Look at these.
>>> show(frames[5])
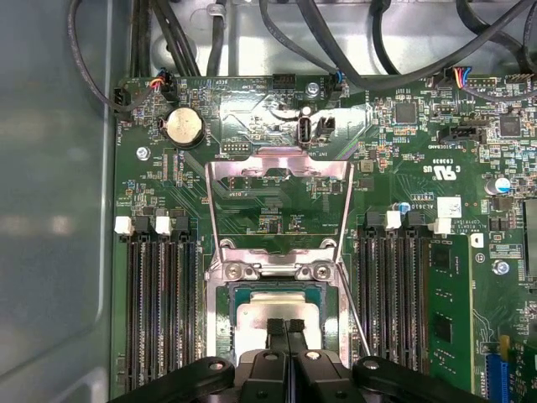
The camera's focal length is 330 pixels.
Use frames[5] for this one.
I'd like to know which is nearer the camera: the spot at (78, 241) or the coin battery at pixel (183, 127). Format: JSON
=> {"answer": "spot at (78, 241)"}
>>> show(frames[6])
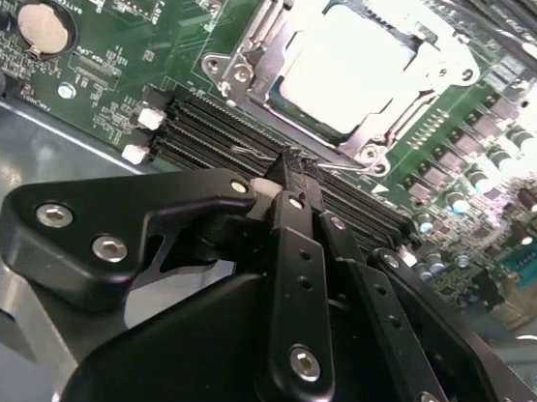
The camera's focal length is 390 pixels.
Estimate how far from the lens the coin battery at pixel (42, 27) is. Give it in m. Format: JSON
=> {"answer_m": 0.153}
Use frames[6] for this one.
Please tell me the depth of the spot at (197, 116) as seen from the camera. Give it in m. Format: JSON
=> {"answer_m": 0.177}
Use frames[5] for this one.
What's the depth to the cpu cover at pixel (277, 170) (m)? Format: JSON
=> {"answer_m": 0.177}
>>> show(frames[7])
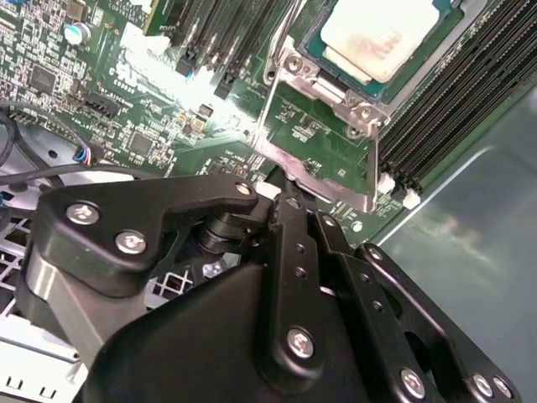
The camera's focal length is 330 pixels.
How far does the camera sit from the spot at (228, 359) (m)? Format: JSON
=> {"answer_m": 0.060}
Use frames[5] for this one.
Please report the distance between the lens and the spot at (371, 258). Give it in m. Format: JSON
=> {"answer_m": 0.177}
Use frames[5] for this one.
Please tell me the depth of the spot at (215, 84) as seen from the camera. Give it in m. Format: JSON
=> {"answer_m": 0.187}
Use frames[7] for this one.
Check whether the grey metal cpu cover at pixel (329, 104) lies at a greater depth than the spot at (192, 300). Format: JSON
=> {"answer": true}
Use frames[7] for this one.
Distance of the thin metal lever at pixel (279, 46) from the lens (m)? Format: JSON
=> {"answer_m": 0.162}
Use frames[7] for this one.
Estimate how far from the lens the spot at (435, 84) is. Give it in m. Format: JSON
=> {"answer_m": 0.172}
